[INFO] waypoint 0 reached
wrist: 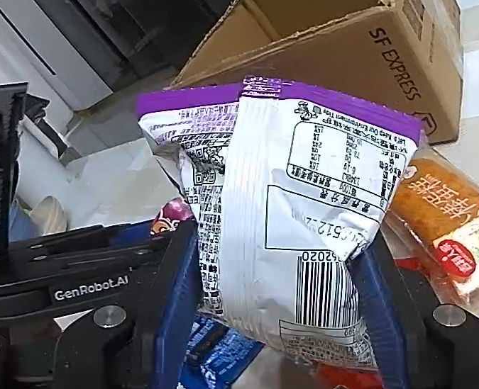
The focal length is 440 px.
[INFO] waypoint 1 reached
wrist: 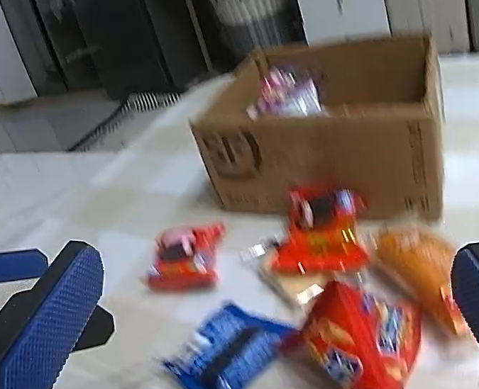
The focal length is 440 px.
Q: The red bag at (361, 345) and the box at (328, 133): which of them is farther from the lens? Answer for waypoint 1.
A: The box
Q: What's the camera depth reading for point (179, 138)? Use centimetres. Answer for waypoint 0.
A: 11.9 cm
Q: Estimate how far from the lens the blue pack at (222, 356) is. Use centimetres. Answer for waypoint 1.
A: 28.1 cm
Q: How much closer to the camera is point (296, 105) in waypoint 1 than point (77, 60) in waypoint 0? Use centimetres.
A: 285.2 cm
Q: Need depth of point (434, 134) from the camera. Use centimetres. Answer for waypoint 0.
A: 28.0 cm
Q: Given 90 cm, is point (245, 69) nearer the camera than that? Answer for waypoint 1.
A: Yep
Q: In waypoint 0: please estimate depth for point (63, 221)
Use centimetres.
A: 91.9 cm
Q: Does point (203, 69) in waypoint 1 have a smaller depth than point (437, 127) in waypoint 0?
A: Nope
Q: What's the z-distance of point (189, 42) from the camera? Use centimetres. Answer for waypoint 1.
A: 230.9 cm
